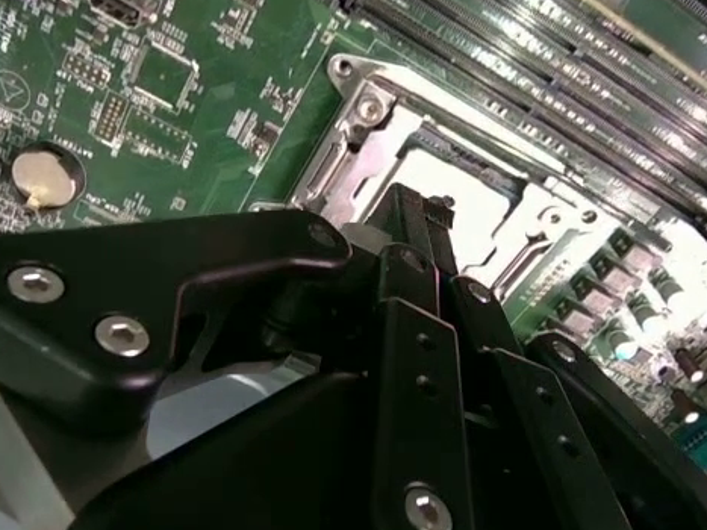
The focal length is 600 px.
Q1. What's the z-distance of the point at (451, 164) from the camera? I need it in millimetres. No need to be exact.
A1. 183

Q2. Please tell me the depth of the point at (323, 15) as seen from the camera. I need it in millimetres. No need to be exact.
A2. 168

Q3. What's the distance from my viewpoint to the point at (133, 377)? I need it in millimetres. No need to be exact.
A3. 68

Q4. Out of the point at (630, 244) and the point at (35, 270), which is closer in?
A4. point at (35, 270)

